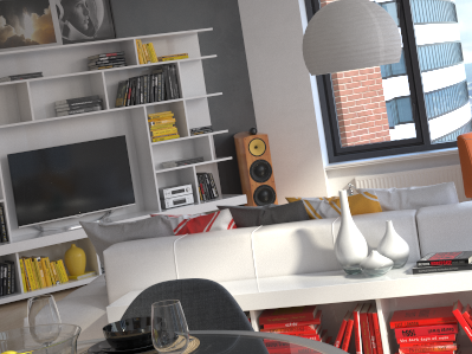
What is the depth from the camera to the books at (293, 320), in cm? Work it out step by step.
Edge pixels: (258, 322), (321, 313)
Real span parallel to the image plane ≈ 30.4 cm
Apparent span = √((321 - 258)² + (322 - 313)²) = 64 px
Focal length ≈ 1050 px
Depth = focal length · real span / apparent span = 1050 · 30.4 / 64 = 498.8 cm
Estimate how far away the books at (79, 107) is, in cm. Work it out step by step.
Edge pixels: (54, 109), (103, 102)
Real span parallel to the image plane ≈ 43.3 cm
Apparent span = √((103 - 54)² + (109 - 102)²) = 49 px
Depth = focal length · real span / apparent span = 1050 · 43.3 / 49 = 927.9 cm
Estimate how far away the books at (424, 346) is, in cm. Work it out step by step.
Edge pixels: (399, 347), (456, 346)
Real span parallel to the image plane ≈ 26.5 cm
Apparent span = √((456 - 399)² + (347 - 346)²) = 57 px
Depth = focal length · real span / apparent span = 1050 · 26.5 / 57 = 488.2 cm
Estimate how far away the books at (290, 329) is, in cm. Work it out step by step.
Edge pixels: (260, 329), (320, 328)
Real span parallel to the image plane ≈ 29.0 cm
Apparent span = √((320 - 260)² + (329 - 328)²) = 60 px
Depth = focal length · real span / apparent span = 1050 · 29.0 / 60 = 507.5 cm
